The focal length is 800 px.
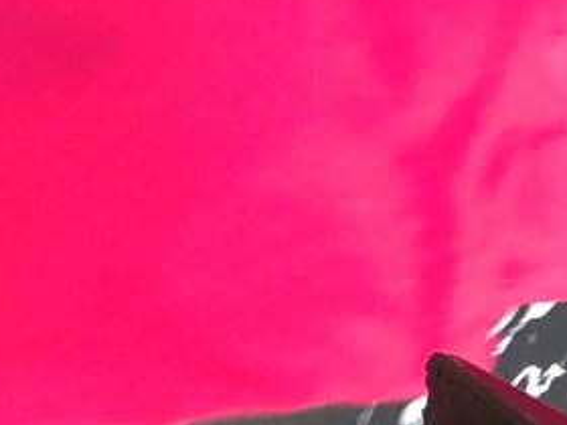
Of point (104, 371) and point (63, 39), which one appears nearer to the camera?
point (63, 39)

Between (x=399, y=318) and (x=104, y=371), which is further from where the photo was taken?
(x=399, y=318)

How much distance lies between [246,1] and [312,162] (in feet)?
0.170

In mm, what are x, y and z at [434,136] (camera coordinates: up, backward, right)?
(23, -257, 46)

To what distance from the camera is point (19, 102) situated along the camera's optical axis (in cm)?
19.7

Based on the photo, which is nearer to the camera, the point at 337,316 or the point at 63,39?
the point at 63,39

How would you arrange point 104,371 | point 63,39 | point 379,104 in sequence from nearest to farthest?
point 63,39 → point 104,371 → point 379,104

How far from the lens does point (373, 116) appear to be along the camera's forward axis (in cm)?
24.8

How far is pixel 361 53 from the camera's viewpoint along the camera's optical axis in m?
0.240

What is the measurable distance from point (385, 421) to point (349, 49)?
0.520 ft

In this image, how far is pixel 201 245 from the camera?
22.9cm

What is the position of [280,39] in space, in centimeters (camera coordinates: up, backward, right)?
(4.8, -22.7, -0.1)

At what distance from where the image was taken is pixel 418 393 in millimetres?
276

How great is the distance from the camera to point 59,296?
0.690 ft

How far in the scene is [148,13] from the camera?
0.680 ft

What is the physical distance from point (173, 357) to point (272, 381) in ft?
0.120

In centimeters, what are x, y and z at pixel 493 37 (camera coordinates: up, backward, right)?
(5.4, -25.7, 6.4)

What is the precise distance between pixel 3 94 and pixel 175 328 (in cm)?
8.2

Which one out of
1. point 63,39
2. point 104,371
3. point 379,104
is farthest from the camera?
point 379,104

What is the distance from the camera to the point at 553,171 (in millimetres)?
311

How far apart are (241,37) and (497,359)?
200mm

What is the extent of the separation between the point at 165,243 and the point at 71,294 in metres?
0.030

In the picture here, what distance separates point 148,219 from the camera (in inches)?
8.63
